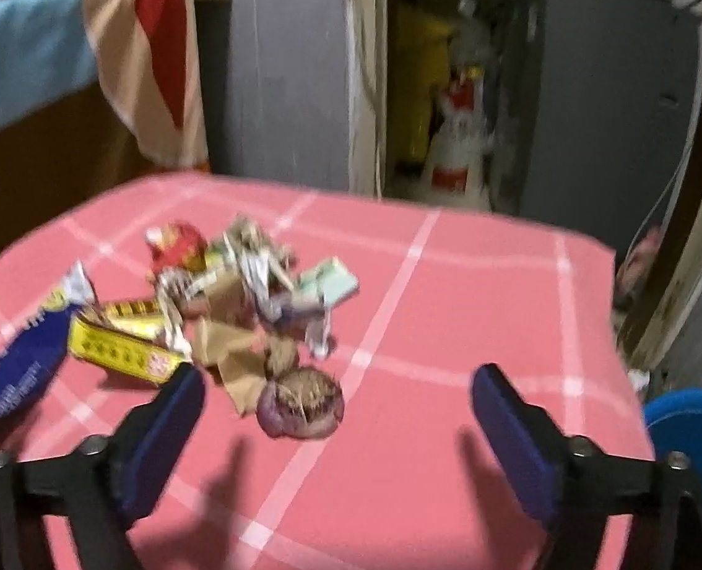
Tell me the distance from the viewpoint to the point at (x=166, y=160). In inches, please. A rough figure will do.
18in
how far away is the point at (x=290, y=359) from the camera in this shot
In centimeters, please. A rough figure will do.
18cm
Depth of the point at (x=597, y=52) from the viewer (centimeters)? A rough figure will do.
64cm
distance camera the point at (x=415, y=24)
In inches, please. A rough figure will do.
46in
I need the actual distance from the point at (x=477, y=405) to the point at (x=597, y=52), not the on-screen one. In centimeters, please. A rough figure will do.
96cm
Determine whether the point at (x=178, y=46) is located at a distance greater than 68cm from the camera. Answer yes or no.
no
